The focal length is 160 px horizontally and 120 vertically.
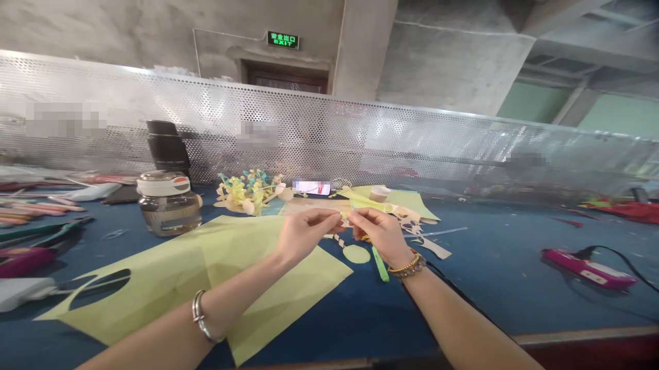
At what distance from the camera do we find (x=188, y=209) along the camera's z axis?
36.8 centimetres

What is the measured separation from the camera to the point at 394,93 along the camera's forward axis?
2013mm

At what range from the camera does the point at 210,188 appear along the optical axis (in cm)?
63.9

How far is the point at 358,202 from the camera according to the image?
586mm

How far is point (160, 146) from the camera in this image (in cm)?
52.5

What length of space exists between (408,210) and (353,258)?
0.281 metres

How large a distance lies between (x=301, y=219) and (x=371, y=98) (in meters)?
2.052

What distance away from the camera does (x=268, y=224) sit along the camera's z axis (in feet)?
1.156

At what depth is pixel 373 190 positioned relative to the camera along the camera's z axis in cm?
59.6

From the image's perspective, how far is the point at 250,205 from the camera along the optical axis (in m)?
0.462

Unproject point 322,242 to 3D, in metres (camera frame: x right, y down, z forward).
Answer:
(-0.022, 0.175, 0.367)

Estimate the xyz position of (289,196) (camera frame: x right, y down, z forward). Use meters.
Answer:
(-0.152, 0.054, 0.570)

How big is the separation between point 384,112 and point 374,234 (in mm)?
631

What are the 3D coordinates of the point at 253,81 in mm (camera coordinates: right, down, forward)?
(-901, -1572, 1854)

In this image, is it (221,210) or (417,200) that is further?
(417,200)

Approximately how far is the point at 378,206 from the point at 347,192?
0.529 ft

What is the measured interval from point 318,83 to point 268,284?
2421mm

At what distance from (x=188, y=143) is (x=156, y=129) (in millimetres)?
99

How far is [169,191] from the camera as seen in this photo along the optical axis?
0.327 meters
